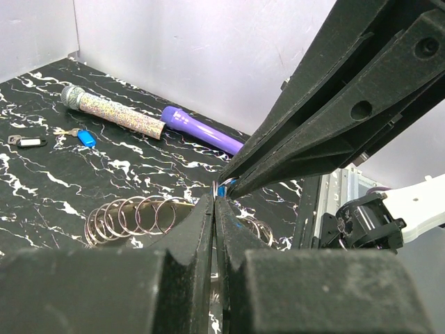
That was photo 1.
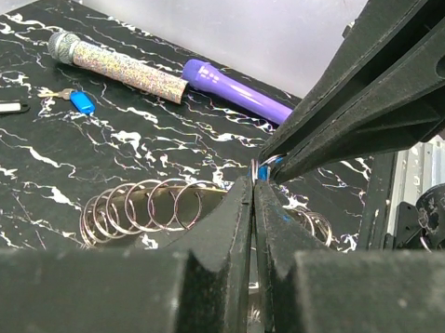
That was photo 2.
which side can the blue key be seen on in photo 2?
left
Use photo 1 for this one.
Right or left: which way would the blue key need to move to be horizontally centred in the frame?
right
